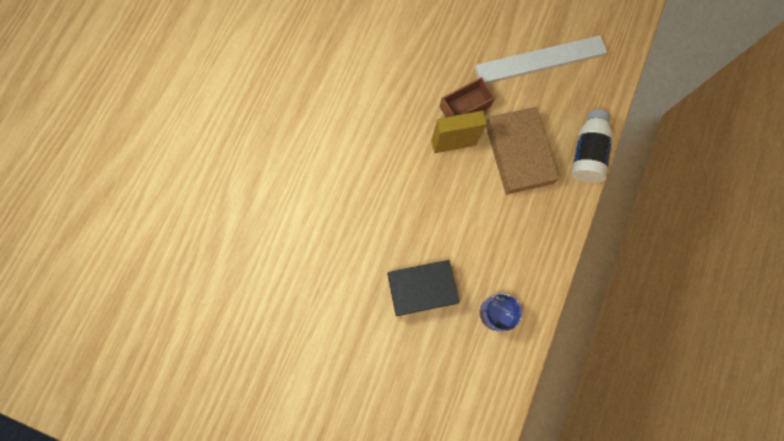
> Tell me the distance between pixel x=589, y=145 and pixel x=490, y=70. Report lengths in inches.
7.0 inches
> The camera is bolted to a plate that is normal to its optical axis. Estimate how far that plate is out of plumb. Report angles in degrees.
77°
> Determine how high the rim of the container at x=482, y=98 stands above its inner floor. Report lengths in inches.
1.0 inches
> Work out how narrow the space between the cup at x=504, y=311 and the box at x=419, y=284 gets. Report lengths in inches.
1.2 inches
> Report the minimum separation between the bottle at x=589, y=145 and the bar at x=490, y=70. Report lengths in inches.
3.4 inches
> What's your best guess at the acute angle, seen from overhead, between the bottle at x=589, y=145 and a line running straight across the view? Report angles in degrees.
76°
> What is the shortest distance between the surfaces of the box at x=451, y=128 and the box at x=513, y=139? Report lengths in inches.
0.8 inches
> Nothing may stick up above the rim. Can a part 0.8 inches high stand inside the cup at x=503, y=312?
yep
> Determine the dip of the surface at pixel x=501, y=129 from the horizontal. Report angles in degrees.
0°
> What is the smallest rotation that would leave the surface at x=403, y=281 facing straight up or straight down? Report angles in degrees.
0°
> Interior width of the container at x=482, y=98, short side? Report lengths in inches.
1.2 inches
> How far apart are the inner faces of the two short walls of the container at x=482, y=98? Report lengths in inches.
2.4 inches
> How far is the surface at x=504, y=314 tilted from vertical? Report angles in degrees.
90°
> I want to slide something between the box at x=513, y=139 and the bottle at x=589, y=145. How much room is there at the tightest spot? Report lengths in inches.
0.8 inches
